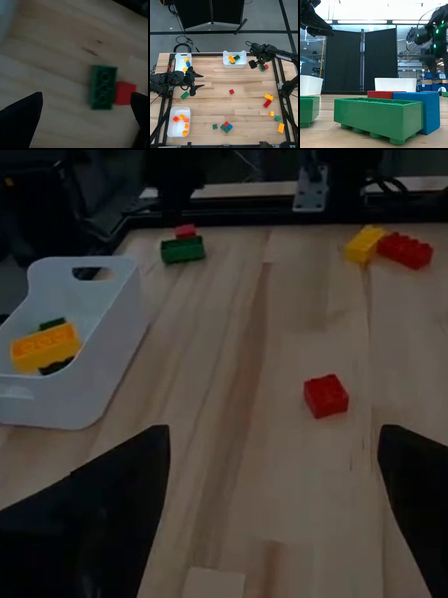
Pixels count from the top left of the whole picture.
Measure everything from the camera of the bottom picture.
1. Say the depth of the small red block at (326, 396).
366 mm
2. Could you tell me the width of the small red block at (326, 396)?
38 mm
